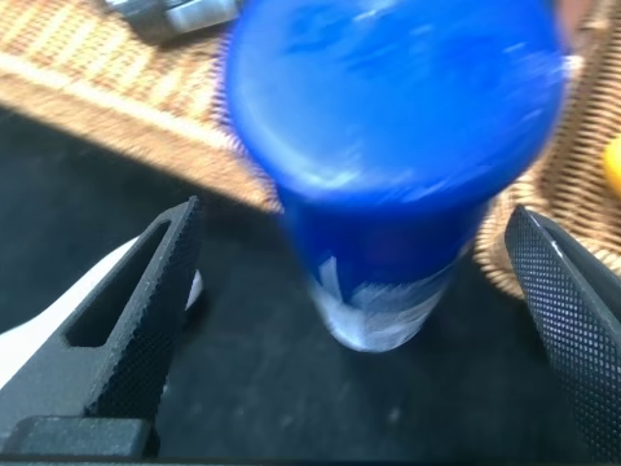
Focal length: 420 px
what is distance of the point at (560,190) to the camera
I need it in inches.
about 8.6 in
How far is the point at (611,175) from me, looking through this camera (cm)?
about 19.3 cm
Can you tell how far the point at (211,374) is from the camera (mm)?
about 214 mm
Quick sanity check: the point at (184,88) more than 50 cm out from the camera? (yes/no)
no
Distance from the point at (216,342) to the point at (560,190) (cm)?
about 19.8 cm
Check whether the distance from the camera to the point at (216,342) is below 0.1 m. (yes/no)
no
